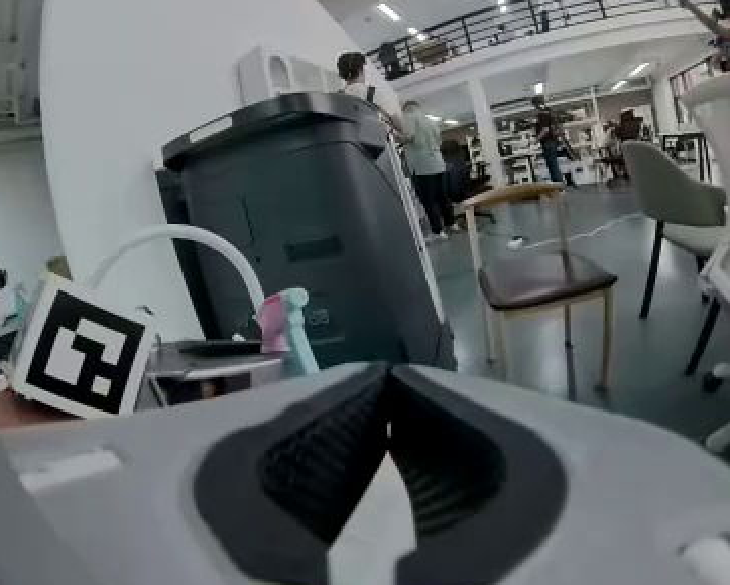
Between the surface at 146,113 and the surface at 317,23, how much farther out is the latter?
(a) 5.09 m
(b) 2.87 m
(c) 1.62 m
(c) 1.62 m

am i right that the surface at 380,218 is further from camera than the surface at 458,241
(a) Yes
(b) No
(b) No

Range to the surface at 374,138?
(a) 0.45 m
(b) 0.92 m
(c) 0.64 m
(c) 0.64 m

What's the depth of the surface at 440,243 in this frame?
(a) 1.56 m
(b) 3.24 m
(b) 3.24 m

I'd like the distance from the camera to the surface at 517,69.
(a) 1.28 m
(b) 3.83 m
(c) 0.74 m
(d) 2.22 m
(b) 3.83 m

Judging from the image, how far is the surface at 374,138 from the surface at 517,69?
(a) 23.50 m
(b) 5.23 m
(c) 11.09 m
(b) 5.23 m

